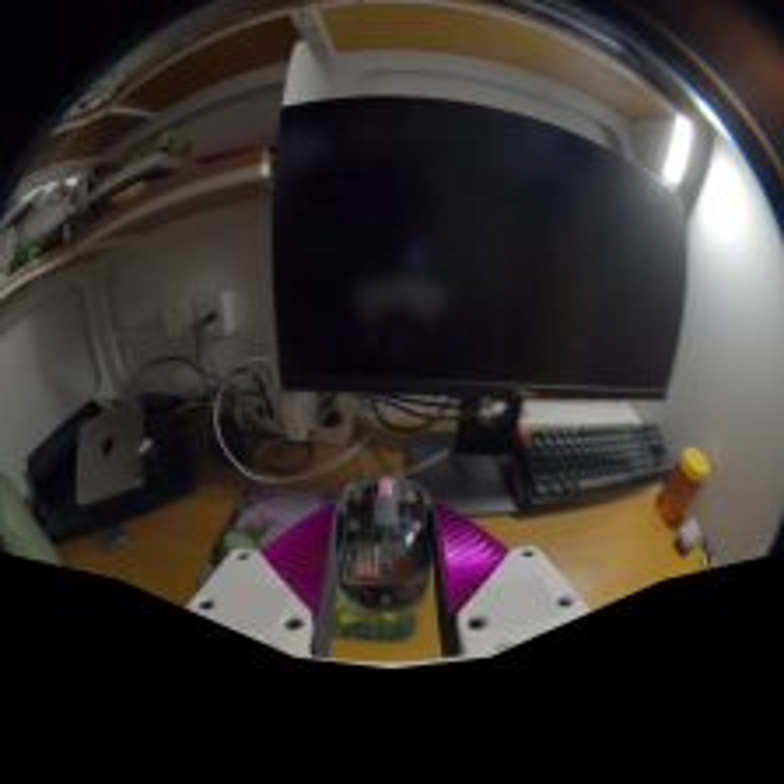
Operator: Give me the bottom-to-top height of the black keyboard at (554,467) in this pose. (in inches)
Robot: 2.8 in
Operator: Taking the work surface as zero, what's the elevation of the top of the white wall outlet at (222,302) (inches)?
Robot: 9.9 in
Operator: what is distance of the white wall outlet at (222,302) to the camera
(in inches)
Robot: 20.1 in
